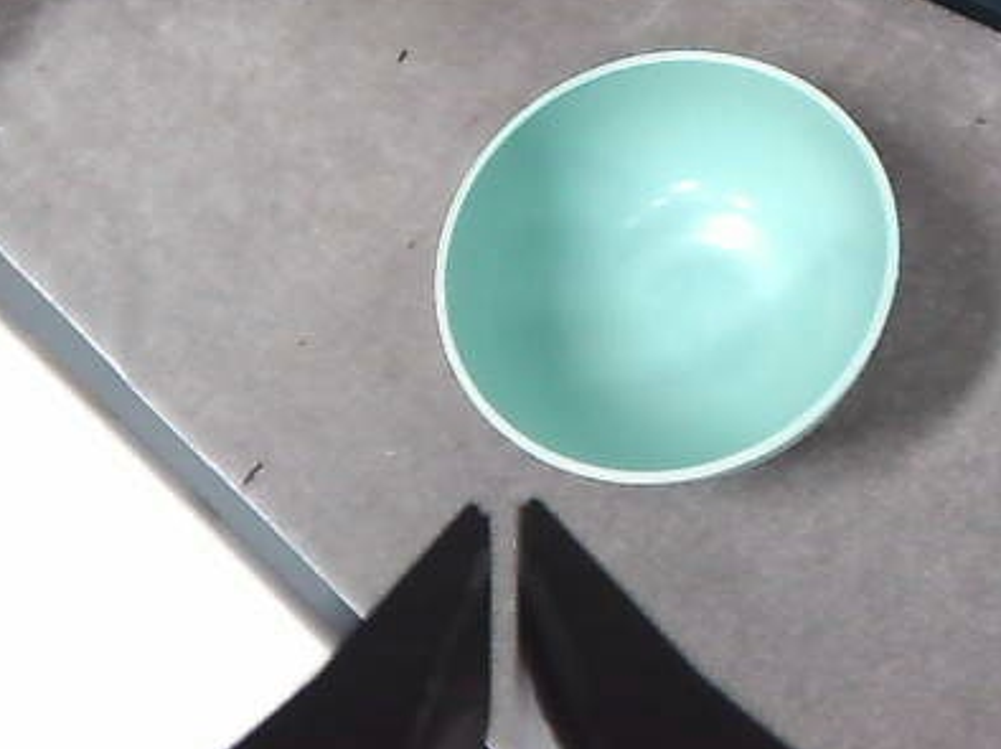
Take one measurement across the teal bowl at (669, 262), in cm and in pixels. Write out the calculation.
Real size ~ 12.5 cm
Opposite edges: (438, 267), (898, 267)
Size in pixels = 898 - 438 = 460 px
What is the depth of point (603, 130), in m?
0.340
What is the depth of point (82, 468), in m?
0.397
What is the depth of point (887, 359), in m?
0.320
